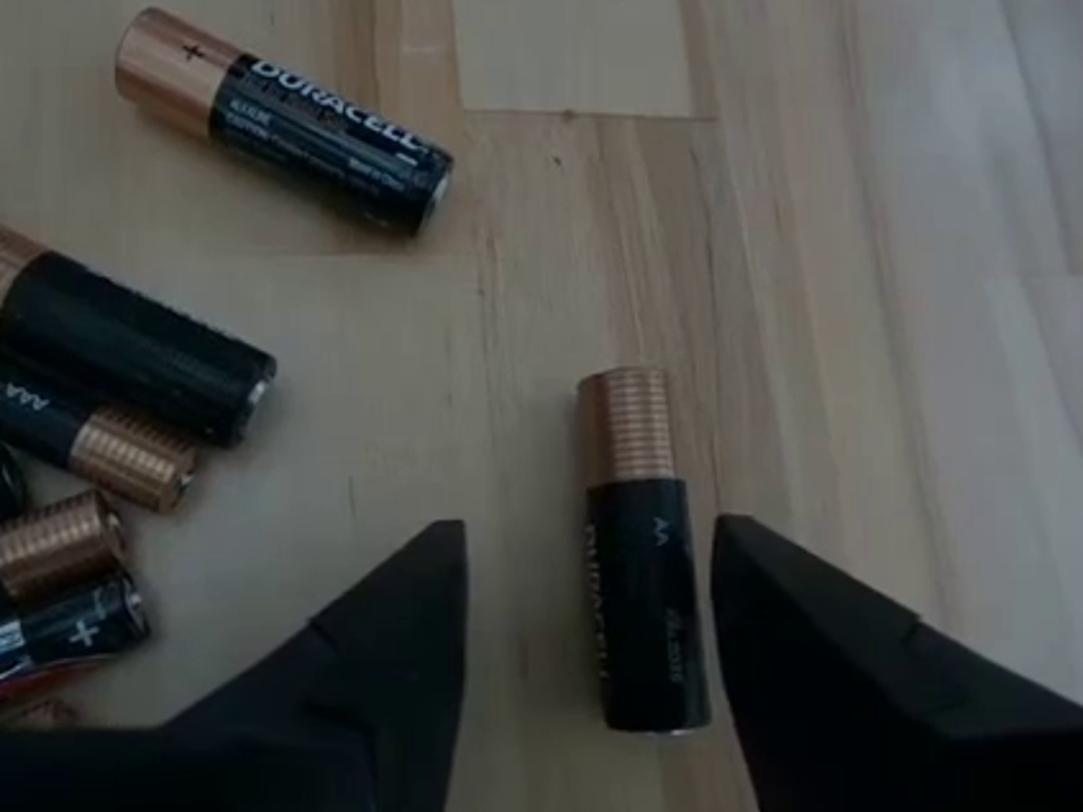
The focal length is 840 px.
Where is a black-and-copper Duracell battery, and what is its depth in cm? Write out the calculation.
Pixel: (218, 93)
Edge pixels: (121, 45), (442, 199)
Size in the image = √((442 − 121)² + (199 − 45)²) = 356 px
Actual size ≈ 4.9 cm
Depth = focal length × actual size / size in the image = 840 × 4.9 / 356 = 11.6 cm
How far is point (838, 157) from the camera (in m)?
0.149
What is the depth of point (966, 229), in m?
0.151
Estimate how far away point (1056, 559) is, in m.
0.136
